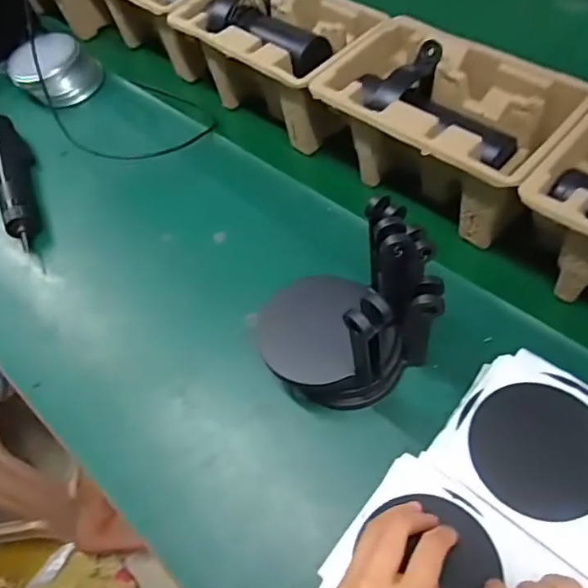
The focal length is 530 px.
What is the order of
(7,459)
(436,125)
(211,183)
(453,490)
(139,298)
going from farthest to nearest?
(7,459) > (211,183) > (139,298) > (436,125) > (453,490)

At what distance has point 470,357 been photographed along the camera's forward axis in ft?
1.461

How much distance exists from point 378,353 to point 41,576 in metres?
0.937

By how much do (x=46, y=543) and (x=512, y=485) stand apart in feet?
3.636

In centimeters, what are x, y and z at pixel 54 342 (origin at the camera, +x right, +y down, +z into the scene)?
(-22.6, 4.6, 49.8)

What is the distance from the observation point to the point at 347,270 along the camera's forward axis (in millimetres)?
493

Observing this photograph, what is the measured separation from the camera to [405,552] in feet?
1.016

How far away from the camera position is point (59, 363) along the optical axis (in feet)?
1.592

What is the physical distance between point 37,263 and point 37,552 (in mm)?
847

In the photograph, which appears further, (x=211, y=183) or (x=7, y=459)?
(x=7, y=459)

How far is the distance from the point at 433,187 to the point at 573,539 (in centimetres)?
33.6

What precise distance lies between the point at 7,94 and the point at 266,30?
38.4 cm

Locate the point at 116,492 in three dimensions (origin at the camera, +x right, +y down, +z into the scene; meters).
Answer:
(-0.143, 0.160, 0.426)

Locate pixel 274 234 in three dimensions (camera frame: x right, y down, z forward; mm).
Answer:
(-19, -61, 535)

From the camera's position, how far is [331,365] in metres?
0.414

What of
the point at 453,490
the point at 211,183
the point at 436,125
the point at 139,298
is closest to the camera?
the point at 453,490

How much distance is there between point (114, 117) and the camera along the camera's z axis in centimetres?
70.3

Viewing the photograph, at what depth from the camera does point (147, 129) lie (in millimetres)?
676

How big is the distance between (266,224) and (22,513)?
76.5cm

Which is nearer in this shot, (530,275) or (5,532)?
(530,275)

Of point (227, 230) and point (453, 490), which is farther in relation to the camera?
point (227, 230)

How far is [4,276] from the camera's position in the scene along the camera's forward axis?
0.561 m

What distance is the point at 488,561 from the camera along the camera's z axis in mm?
341
